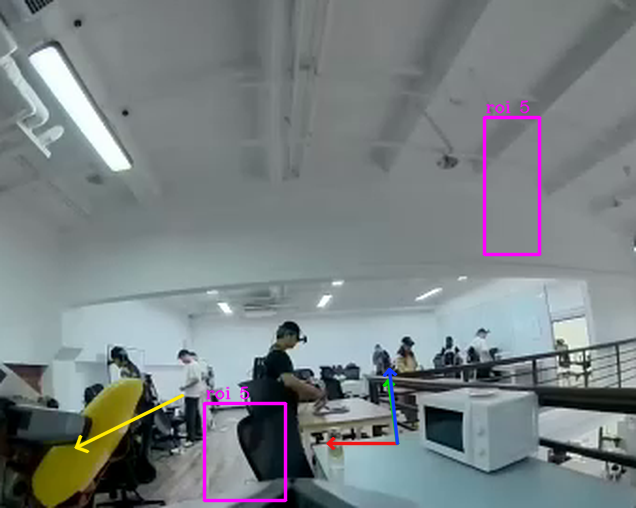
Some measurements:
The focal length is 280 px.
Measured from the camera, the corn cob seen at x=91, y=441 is 0.16 meters away.
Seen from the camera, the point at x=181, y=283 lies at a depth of 2.80 meters.
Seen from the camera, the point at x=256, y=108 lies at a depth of 2.53 meters.
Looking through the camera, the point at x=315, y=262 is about 3.07 meters away.
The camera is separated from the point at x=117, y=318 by 3.68 meters.
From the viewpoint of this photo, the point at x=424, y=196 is 3.61 meters away.
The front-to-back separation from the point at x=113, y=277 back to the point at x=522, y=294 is 2.59 meters.
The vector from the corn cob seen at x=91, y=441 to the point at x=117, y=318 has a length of 4.58 meters.
